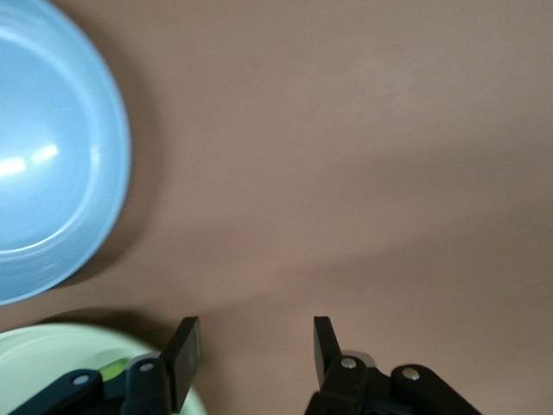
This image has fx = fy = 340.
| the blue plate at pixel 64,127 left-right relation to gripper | left |
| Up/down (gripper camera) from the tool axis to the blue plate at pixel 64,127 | up |
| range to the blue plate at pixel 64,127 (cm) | 22.0 |
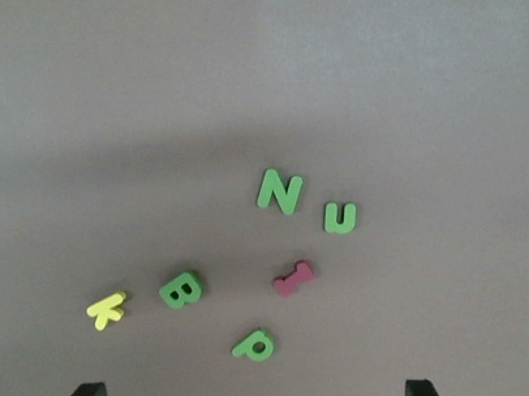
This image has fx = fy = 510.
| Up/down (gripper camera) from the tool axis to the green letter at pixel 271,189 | up |
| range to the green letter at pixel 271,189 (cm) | 39.2 |
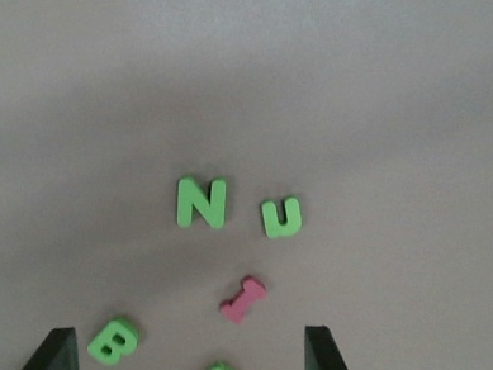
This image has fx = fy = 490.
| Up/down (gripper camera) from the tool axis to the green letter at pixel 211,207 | up |
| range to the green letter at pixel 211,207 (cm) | 30.6 |
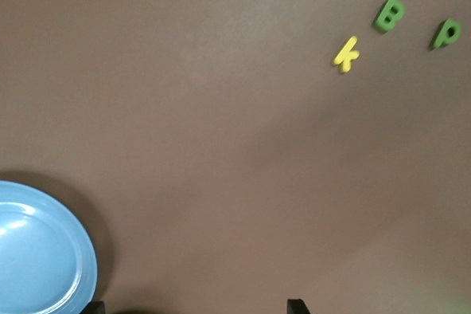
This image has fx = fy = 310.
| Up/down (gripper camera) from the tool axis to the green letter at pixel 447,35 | up |
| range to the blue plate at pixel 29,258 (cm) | 35.5 |
